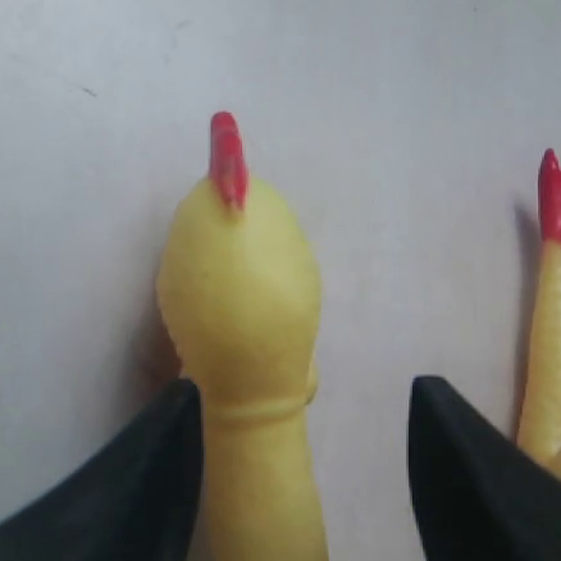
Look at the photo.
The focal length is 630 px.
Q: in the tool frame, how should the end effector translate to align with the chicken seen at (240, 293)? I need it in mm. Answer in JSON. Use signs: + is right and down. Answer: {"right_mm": -13, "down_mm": -19}
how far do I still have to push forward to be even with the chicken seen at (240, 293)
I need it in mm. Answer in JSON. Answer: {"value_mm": 18}
